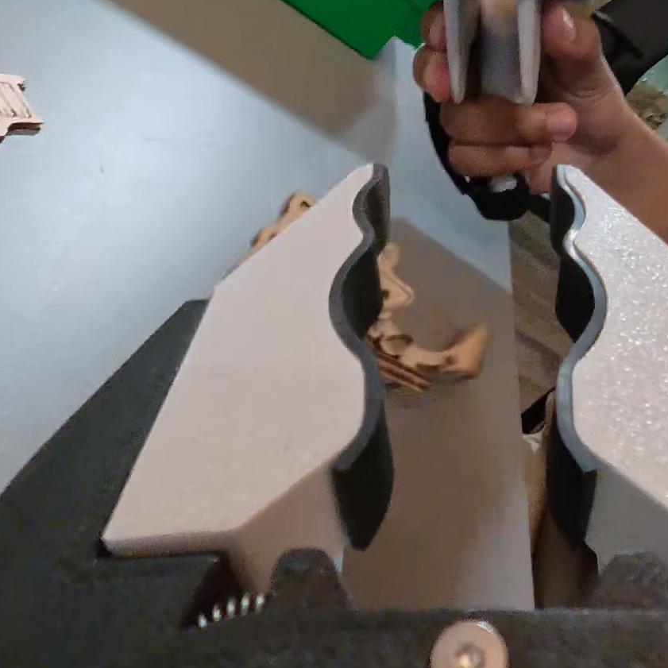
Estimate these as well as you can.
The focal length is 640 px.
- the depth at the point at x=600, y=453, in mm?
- approximately 69 millimetres
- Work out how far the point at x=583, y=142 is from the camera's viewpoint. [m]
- approximately 0.301 metres
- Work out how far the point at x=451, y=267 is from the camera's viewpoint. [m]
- approximately 0.309 metres
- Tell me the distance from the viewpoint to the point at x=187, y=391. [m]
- approximately 0.086 metres
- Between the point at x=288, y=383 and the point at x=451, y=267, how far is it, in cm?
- approximately 23.6 centimetres
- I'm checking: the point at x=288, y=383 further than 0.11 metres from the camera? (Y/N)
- N
